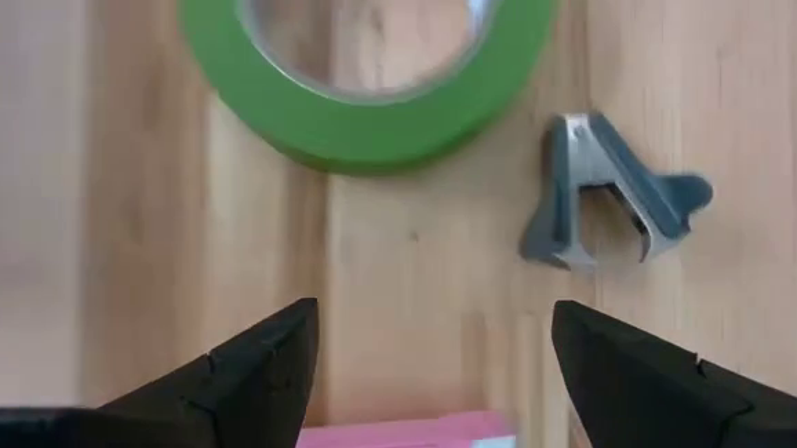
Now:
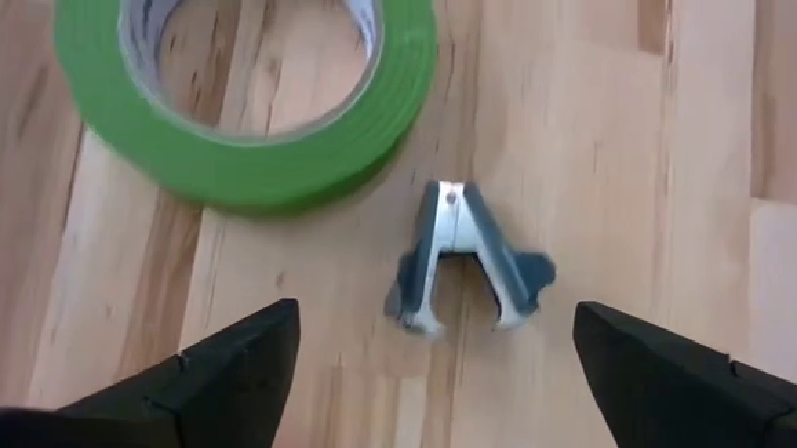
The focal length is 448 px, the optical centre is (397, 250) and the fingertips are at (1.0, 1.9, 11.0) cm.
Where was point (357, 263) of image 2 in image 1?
[486, 211]
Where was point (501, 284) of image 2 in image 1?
[644, 212]
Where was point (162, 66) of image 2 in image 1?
[271, 35]
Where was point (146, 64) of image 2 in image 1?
[266, 35]
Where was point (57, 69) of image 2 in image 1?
[174, 55]
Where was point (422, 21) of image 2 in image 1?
out of view
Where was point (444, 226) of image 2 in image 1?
[578, 161]
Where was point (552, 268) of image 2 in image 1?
[707, 188]
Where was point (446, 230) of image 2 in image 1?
[580, 165]
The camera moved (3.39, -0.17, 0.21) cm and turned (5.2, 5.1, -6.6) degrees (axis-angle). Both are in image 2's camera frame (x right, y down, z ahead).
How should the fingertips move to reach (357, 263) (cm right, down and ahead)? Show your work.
Same point in image 1: (486, 211)
Lens distortion: small
Without the rotation = (486, 211) rotated by (-5.2, -5.1, 6.6) degrees = (447, 260)
Shift in x = 447 - 357 = 90 px
Pixels from centre = 447 - 397 = 50 px
Depth = (focal length * move right - pixels from centre * move ahead) / shift = (448 * 3.39 - 50 * 0.21) / 90 = (1518.72 - 10.5) / 90 = 1508.22 / 90 = 16.8 cm
Right of the camera = (x - centre x) * depth / focal length = (357 - 397) * 16.8 / 448 = -1.5 cm
Down from the camera = (y - centre y) * depth / focal length = (263 - 250) * 16.8 / 448 = 0.5 cm
From the fingertips = (right, down, depth) - fingertips = (-1.5, 0.5, 16.8) - (1.0, 1.9, 11.0) = (-2.5, -1.4, 5.8) cm
Between the fingers? no
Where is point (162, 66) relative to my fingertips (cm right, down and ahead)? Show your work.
Same point in image 1: (271, 35)
Lens distortion: small
Without the rotation = (271, 35) rotated by (-5.2, -5.1, 6.6) degrees = (256, 63)
Shift in x = 256 - 162 = 94 px
Pixels from centre = 256 - 397 = -141 px
Depth = (focal length * move right - pixels from centre * move ahead) / shift = (448 * 3.39 - (-141) * 0.21) / 94 = (1518.72 - (-29.61)) / 94 = 1548.33 / 94 = 16.5 cm
Right of the camera ~ -8.8 cm
Down from the camera ~ -6.9 cm
From the fingertips = (right, down, depth) - fingertips = (-8.8, -6.9, 16.5) - (1.0, 1.9, 11.0) = (-9.8, -8.8, 5.5) cm
Between the fingers? no
